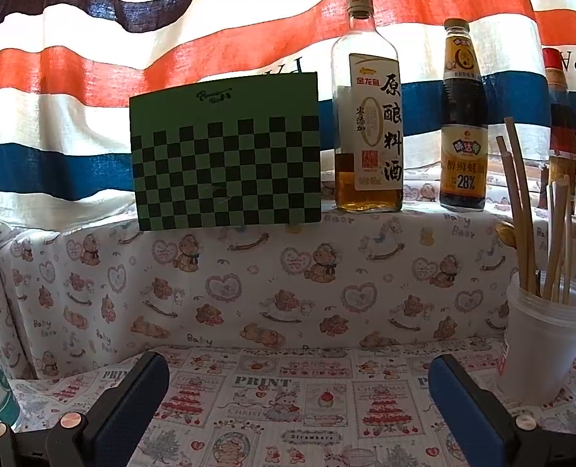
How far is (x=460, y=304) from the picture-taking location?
0.296 meters

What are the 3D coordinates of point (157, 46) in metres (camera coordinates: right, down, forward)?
(-0.167, -0.246, 0.318)

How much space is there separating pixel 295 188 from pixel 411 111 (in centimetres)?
18.3

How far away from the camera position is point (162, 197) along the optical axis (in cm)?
26.6

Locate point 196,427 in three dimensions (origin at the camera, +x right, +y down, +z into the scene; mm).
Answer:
(-75, 153, 203)

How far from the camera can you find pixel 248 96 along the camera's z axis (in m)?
0.240

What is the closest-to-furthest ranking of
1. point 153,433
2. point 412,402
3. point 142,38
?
1. point 153,433
2. point 412,402
3. point 142,38

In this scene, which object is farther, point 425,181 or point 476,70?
point 425,181

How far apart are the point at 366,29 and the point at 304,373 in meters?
0.360

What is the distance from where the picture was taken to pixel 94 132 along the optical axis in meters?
0.304

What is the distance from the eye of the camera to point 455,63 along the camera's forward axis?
282 millimetres

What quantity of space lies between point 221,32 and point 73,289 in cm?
35.7

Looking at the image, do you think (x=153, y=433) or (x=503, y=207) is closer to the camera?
(x=153, y=433)

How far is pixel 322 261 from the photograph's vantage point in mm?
288

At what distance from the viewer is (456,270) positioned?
288mm

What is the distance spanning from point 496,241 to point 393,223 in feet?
0.419

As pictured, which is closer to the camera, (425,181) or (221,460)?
(221,460)

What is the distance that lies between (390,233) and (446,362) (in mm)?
207

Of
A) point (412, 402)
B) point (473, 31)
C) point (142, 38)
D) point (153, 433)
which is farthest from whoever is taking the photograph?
point (142, 38)

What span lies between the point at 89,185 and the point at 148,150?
139mm

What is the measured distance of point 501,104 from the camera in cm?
27.5

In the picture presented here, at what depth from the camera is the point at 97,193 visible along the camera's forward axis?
336mm

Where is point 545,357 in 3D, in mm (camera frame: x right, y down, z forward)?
(209, 94, 169)
